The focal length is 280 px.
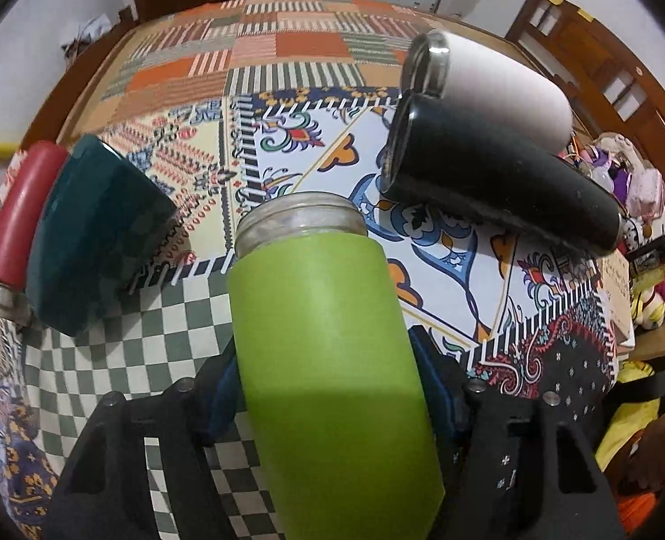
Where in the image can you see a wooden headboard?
[599,61]

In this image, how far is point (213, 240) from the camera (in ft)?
0.469

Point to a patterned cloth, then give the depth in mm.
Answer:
(313, 141), 174 mm

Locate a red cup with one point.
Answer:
[18,213]

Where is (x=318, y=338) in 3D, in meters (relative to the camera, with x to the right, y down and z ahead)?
(-0.004, 0.019, 0.074)

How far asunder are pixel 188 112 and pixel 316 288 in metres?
0.203

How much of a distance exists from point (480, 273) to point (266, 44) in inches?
28.09

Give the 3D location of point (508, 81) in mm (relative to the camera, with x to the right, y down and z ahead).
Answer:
(117, -123, 120)

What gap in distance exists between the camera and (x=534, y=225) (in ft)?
0.447

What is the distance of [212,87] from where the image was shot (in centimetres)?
43.1

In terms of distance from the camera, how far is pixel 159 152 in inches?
6.37

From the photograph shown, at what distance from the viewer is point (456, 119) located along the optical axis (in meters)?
0.110

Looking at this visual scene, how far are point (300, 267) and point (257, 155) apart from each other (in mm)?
122

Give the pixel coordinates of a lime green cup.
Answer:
(331, 352)

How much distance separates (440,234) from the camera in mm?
158

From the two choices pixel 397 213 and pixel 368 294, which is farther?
pixel 397 213

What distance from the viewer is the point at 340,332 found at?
0.076 metres

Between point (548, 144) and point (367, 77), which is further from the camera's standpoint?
point (367, 77)

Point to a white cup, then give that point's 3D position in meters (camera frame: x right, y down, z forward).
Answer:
[501, 83], at (0.110, -0.119, 0.121)

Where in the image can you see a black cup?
(488, 182)

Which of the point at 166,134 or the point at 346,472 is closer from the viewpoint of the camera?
the point at 346,472

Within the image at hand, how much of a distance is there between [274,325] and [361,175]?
124 millimetres

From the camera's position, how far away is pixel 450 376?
81mm
